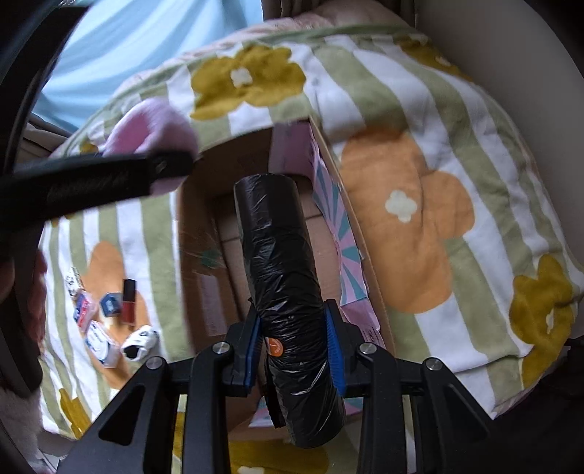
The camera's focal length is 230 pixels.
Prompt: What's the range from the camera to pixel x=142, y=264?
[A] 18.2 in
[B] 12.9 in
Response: B

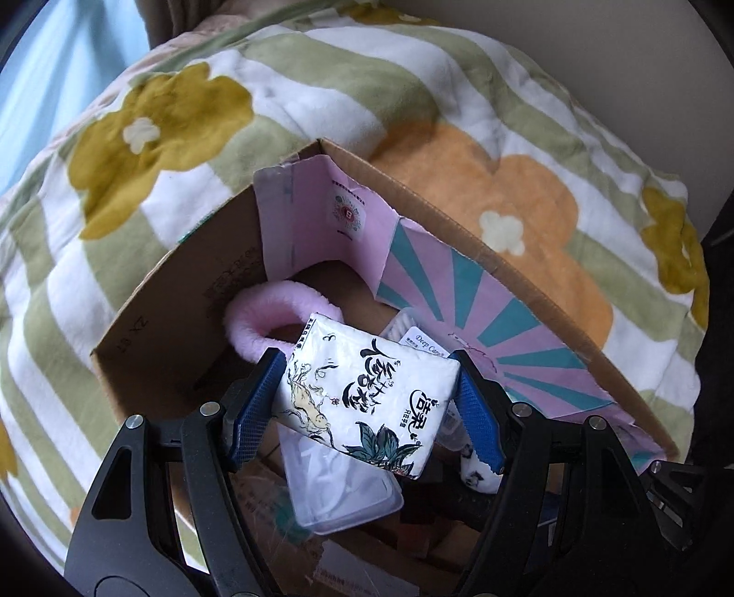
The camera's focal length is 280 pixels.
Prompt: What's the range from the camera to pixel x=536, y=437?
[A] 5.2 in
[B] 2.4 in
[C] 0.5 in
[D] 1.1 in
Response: B

